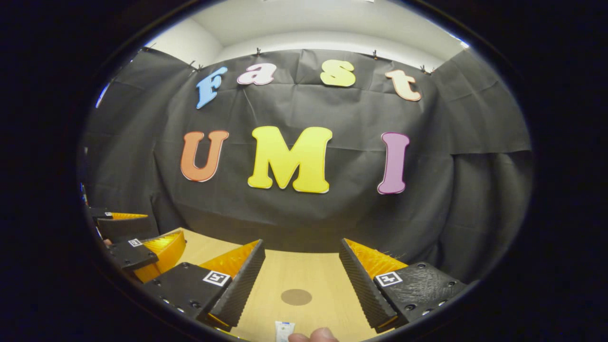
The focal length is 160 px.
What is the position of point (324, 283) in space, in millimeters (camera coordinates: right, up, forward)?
(67, -428, 399)

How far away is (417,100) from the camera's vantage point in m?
0.591

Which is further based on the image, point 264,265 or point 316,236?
point 316,236

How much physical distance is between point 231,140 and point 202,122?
0.252 meters

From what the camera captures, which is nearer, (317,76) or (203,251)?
(203,251)

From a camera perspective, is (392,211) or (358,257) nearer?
(358,257)

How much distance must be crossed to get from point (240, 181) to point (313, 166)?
33.1 cm

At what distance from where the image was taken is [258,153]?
641 millimetres

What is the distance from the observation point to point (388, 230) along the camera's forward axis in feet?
2.004

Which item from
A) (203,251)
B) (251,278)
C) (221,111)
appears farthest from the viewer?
(221,111)

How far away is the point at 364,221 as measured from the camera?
24.10 inches

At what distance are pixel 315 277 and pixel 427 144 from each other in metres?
0.858

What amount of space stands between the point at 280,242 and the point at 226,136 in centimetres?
61.5

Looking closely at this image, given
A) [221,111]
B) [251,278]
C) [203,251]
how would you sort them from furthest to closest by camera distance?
1. [221,111]
2. [203,251]
3. [251,278]

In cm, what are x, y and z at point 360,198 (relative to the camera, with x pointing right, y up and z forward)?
(23.0, -10.8, 60.3)

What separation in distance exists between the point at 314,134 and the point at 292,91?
296 mm

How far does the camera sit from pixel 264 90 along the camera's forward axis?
0.644 m

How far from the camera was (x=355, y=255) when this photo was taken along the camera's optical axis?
0.349 ft

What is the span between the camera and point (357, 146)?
0.618 meters

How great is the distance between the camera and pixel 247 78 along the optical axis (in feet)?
2.123

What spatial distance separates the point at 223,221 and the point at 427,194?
1004 mm

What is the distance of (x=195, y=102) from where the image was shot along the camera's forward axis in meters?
0.635

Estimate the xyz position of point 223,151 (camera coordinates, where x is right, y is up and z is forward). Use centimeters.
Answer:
(-38.7, 12.7, 63.2)
